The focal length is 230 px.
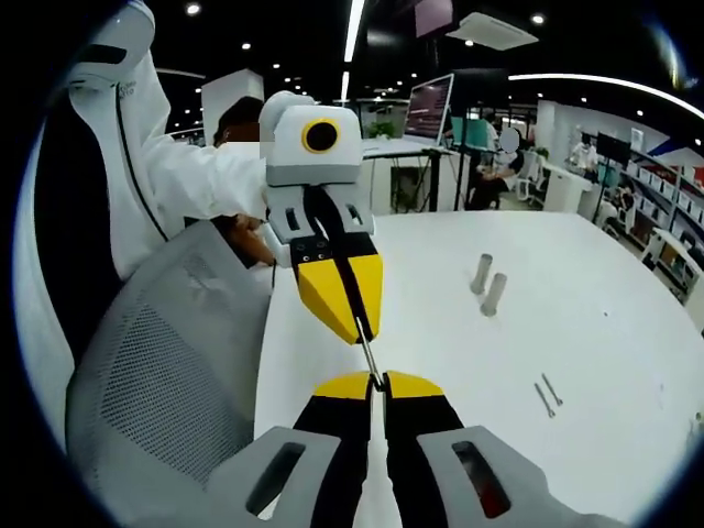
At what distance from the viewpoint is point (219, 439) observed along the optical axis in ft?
0.53

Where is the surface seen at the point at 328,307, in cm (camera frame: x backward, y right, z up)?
(-11.2, -1.8, -1.8)

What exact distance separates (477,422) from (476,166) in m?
2.51

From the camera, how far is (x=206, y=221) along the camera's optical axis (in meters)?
0.27

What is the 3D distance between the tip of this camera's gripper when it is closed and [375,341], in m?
0.16

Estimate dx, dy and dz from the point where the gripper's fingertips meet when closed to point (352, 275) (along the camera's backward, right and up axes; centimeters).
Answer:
(-0.5, -1.2, 5.8)

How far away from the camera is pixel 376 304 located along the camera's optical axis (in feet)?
0.40

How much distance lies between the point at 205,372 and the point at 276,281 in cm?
21.5

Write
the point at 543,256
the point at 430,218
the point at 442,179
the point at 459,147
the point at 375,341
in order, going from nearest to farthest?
1. the point at 375,341
2. the point at 543,256
3. the point at 430,218
4. the point at 459,147
5. the point at 442,179

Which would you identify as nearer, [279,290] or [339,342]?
[339,342]

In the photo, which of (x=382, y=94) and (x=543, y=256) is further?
(x=382, y=94)

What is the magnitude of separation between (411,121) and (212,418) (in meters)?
0.99

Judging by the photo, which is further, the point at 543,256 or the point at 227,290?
the point at 543,256

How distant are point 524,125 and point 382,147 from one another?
5.54 metres

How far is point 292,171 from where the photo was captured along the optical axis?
0.511 ft

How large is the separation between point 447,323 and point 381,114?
18.119 feet

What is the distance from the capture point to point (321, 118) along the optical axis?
0.442 feet

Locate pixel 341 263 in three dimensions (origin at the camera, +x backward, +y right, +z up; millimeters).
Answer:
(-143, -15, 4)

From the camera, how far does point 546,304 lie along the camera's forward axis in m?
0.31

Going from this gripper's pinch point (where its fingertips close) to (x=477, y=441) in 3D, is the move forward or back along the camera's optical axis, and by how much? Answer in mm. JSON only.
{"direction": "back", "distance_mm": 78}

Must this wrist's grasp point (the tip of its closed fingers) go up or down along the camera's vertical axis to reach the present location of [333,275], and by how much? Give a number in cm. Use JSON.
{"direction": "up", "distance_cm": 5.9}

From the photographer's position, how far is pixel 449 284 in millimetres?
368

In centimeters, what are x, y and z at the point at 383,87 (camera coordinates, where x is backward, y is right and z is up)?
(-413.5, 38.6, 413.4)

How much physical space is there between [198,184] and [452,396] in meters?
0.40

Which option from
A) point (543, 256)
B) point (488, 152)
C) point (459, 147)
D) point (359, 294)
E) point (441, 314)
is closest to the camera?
point (359, 294)

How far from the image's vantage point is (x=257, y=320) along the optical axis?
316mm

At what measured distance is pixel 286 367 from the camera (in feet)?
0.81
